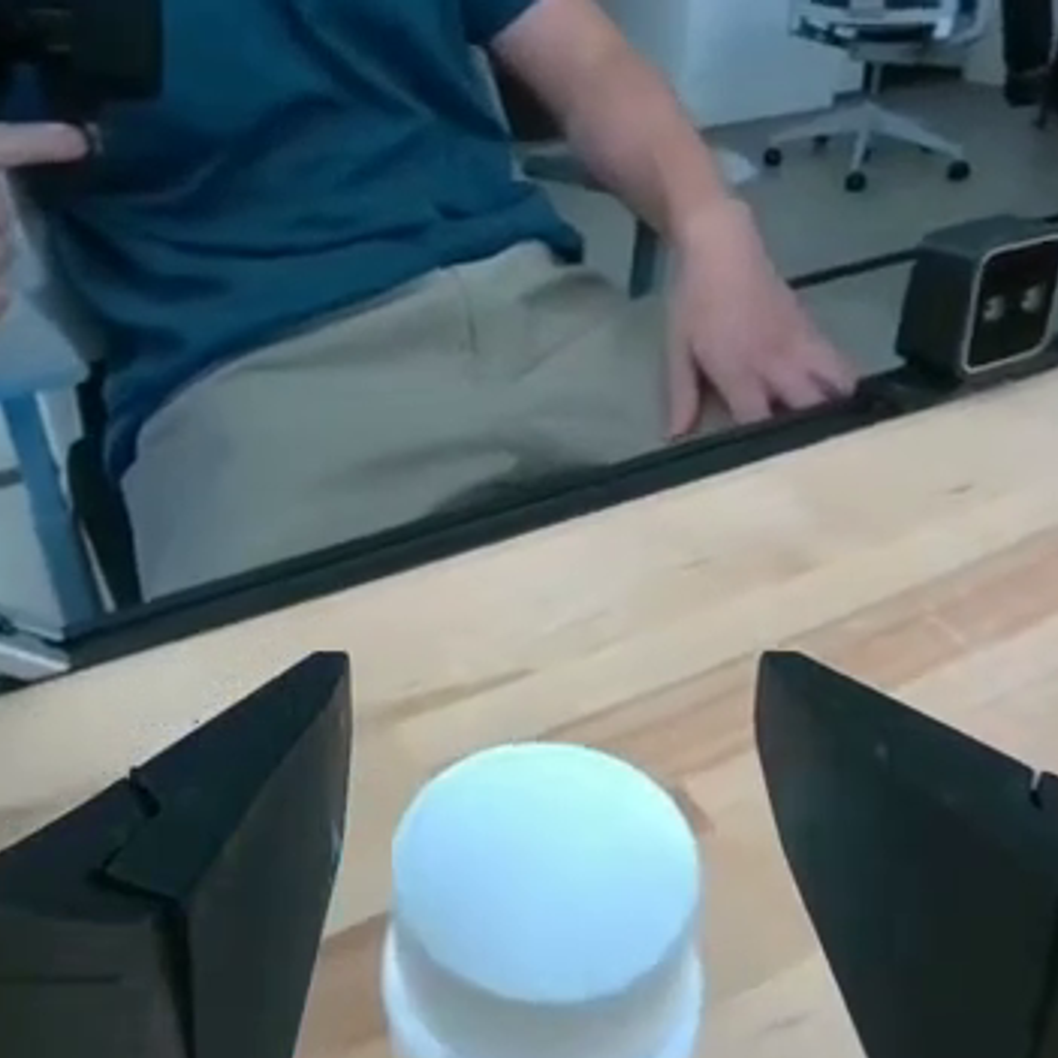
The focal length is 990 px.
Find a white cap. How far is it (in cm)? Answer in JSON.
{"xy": [544, 842], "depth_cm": 11.3}
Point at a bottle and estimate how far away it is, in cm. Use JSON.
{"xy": [538, 950], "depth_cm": 10.2}
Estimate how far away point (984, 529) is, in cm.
28.1
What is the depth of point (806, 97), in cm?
359.8
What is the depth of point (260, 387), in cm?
60.3
